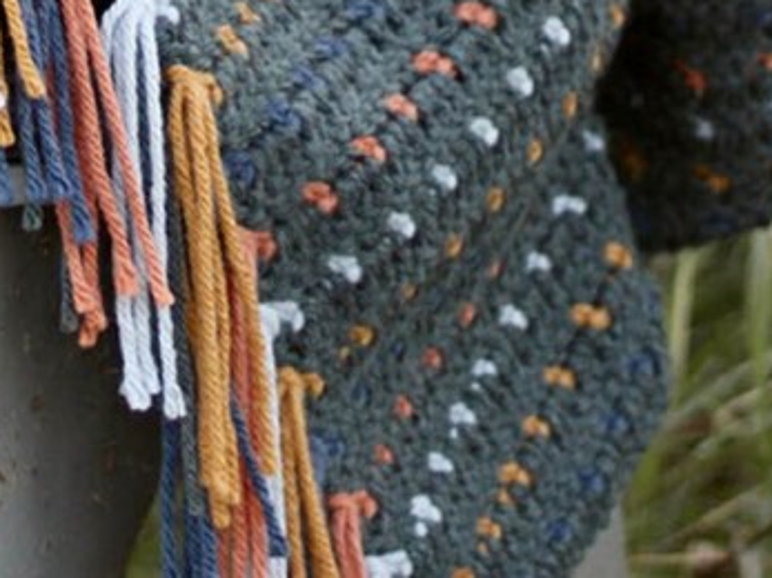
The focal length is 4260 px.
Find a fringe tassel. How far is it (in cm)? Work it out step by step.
Location: (216, 294)
Endpoints: (190, 67), (234, 516)
Span in the image = √((234 - 190)² + (516 - 67)²) = 451 px
Physical span ≈ 12.7 cm
Distance from the camera = focal length × physical span / span in the image = 4260 × 12.7 / 451 = 120.0 cm
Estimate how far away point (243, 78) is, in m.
1.240
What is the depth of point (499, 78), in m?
1.334
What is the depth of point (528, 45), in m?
1.349
